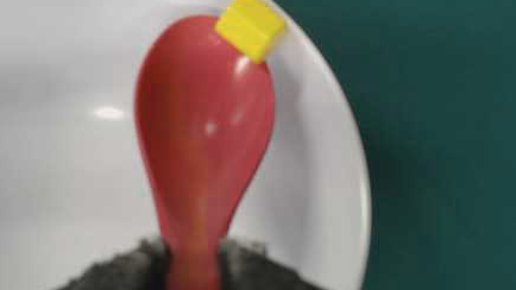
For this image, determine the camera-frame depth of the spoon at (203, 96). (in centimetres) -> About 19.1 cm
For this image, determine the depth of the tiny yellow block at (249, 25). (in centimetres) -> About 19.5 cm
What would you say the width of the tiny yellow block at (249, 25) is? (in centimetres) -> About 1.5 cm
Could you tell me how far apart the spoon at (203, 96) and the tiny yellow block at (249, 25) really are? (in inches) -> About 0.9 in
